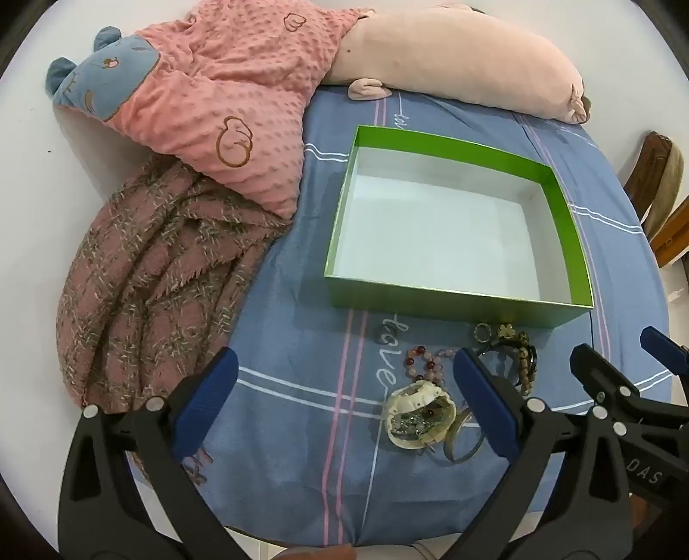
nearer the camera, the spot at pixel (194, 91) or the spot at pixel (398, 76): the spot at pixel (194, 91)
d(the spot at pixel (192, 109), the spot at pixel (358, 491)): 15.4 inches
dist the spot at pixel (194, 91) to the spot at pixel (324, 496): 16.5 inches
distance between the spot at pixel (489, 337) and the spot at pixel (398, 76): 18.7 inches
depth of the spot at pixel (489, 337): 9.6 inches
